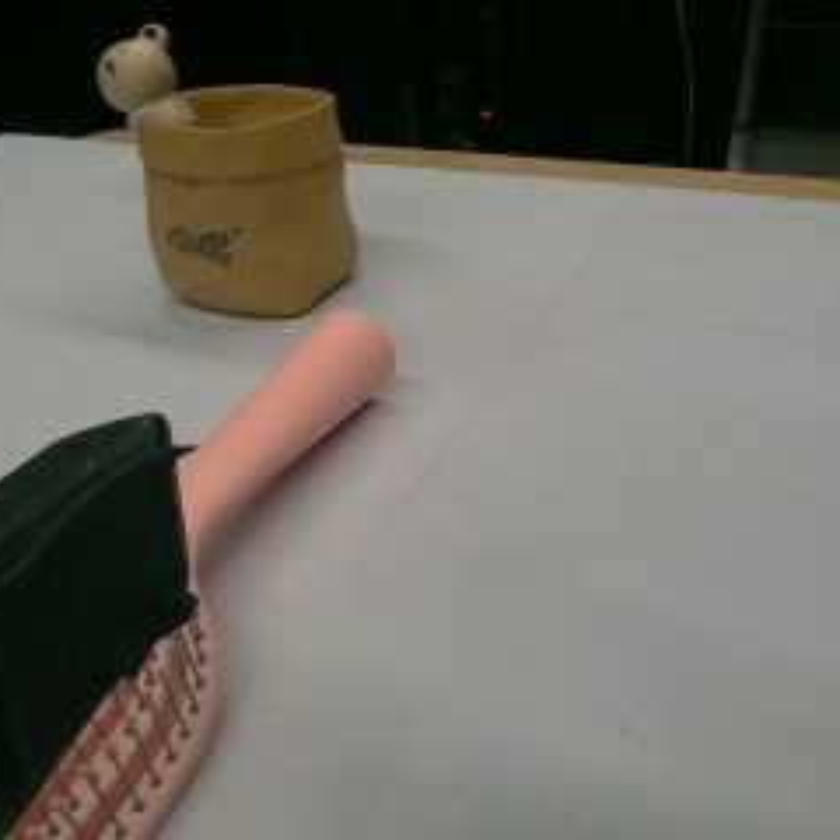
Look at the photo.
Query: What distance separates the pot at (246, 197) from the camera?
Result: It's 279mm away.
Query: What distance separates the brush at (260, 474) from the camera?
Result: It's 205mm away.
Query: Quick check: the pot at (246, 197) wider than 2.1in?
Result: Yes.
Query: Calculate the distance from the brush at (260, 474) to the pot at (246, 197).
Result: Close to 125mm.
